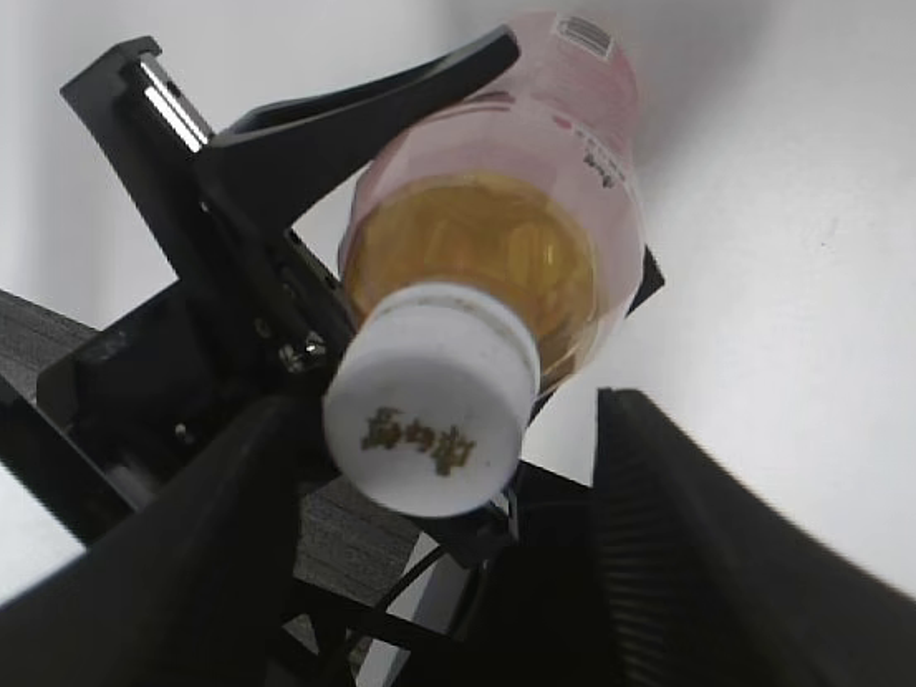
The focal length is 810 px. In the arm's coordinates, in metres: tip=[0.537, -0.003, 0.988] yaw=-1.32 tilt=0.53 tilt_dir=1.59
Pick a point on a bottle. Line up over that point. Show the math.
Bottle: at (502, 227)
Spot straight below the gripper: (446, 448)
Error right in the picture ≈ -0.001 m
Error up in the picture ≈ 0.029 m
Picture right, in the arm's axes = (cos(yaw), sin(yaw)) = (cos(-1.32), sin(-1.32)) = (0.248, -0.969)
Picture up, in the arm's axes = (-sin(yaw), cos(yaw)) = (0.969, 0.248)
Move = error right × picture right + error up × picture up = -0.001 × (0.248, -0.969) + 0.029 × (0.969, 0.248) = (0.028, 0.008) m
New position = tip + move = (0.537, -0.003) + (0.028, 0.008) = (0.565, 0.005) m
Length of the move = √(0.028² + 0.008²) = 0.029 m
Lined up before the move (within 0.02 m)? 0.029 ≥ 0.02, so no
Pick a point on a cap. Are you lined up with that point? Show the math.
Cap: at (423, 403)
Spot straight below the gripper: (446, 448)
Error right in the picture ≈ 0.004 m
Error up in the picture ≈ 0.015 m
Picture right, in the arm's axes = (cos(yaw), sin(yaw)) = (cos(-1.32), sin(-1.32)) = (0.248, -0.969)
Picture up, in the arm's axes = (-sin(yaw), cos(yaw)) = (0.969, 0.248)
Move = error right × picture right + error up × picture up = 0.004 × (0.248, -0.969) + 0.015 × (0.969, 0.248) = (0.016, 0.000) m
New position = tip + move = (0.537, -0.003) + (0.016, 0.000) = (0.553, -0.003) m
Length of the move = √(0.016² + 0.000²) = 0.016 m
Lined up (within 0.02 m)? 0.016 < 0.02, so yes
